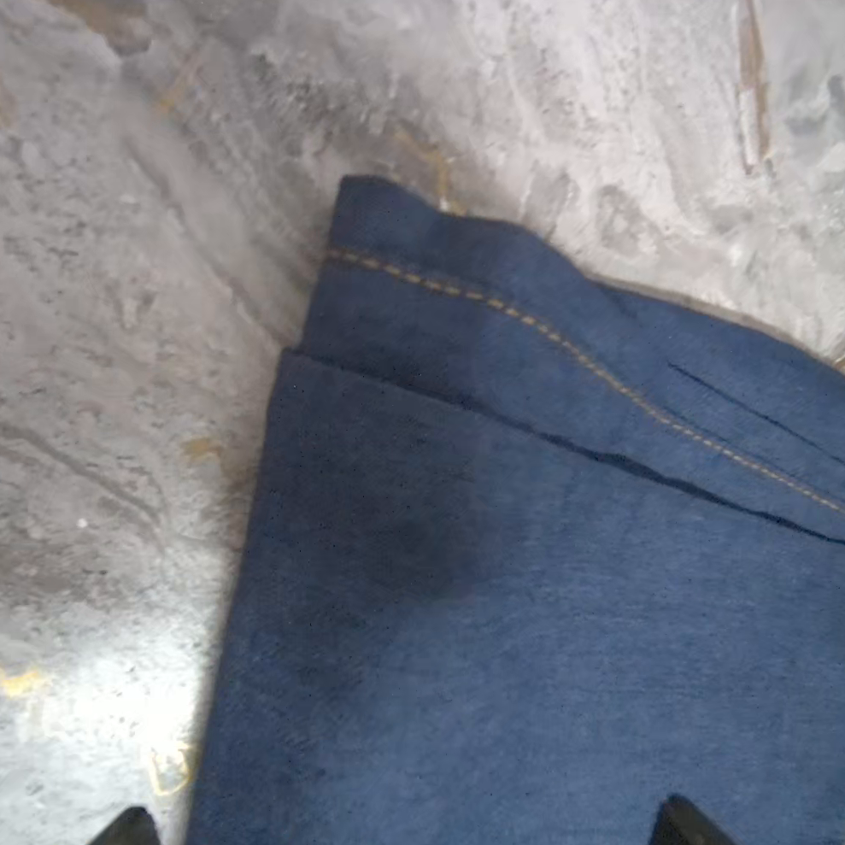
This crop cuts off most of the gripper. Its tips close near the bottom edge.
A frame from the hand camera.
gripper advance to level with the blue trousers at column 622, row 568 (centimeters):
7.7
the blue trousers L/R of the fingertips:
right
